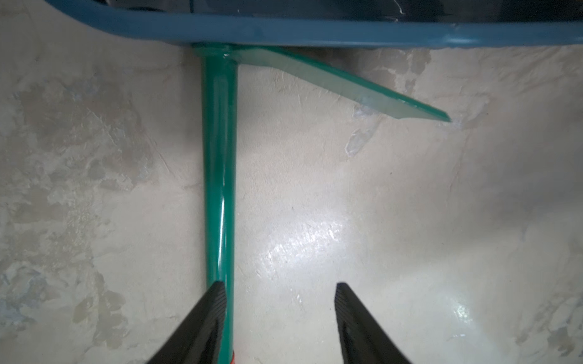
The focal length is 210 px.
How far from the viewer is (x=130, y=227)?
16.5cm

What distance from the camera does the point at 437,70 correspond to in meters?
0.164

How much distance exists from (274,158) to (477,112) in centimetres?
17.1

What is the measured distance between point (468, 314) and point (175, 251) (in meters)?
0.298

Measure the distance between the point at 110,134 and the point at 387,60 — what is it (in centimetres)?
21.0

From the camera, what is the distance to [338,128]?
16.6 centimetres

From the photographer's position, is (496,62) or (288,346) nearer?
(496,62)

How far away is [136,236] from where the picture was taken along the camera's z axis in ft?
0.549

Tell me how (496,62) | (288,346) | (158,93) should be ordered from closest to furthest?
(158,93), (496,62), (288,346)

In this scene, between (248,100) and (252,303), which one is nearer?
(248,100)

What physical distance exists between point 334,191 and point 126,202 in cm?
16.6

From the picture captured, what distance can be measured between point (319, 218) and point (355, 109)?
0.089m

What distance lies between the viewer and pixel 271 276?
0.633 ft

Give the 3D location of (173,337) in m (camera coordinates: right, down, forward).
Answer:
(-0.036, 0.044, 0.064)

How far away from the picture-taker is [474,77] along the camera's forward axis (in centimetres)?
16.9

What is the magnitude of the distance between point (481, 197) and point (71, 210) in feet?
1.131

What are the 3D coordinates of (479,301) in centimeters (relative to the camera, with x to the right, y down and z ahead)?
(19.5, 11.6, 23.1)

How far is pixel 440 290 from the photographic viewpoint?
0.221 m

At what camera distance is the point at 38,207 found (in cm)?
15.2

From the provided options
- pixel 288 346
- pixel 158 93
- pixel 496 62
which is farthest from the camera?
pixel 288 346

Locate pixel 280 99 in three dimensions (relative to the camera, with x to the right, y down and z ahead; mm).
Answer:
(-9, -58, 155)

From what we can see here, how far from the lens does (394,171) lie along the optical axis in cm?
18.2
